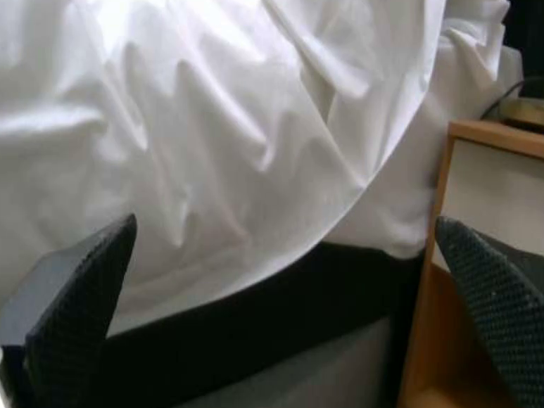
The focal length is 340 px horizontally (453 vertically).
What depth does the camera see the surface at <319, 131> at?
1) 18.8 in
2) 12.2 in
2)
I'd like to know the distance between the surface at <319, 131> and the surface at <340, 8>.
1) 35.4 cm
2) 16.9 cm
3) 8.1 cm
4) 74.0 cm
3)
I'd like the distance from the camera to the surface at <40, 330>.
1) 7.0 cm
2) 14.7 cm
1)
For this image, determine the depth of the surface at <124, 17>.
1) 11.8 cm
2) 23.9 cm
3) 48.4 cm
2)
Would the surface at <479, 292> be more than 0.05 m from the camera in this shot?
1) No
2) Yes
2)
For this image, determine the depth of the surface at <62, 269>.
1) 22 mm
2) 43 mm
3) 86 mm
3)
